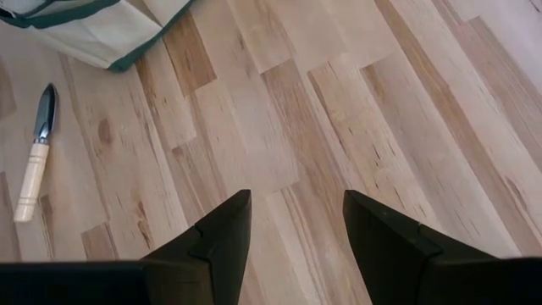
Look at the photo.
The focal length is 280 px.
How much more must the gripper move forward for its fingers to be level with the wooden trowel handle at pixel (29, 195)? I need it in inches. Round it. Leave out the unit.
7
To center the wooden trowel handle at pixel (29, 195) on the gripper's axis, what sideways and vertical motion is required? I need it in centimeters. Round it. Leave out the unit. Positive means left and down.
+30, +10
